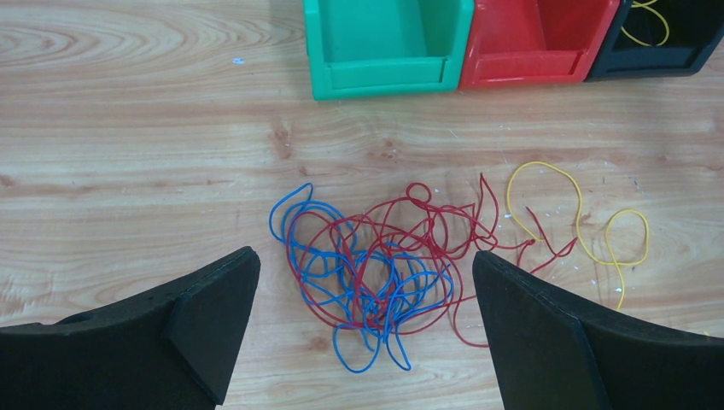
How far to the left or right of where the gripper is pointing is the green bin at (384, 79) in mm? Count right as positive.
+10
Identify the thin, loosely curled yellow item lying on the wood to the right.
It is a piece of yellow cord or string.
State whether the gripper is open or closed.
Open
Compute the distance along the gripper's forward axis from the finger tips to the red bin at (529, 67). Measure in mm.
211
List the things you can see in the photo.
Bins, tangled cords, wooden surface, gripper fingers
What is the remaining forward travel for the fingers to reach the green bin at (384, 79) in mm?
187
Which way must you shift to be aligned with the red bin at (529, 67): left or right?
right
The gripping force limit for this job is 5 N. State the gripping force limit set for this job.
The gripping force limit is 5 N.
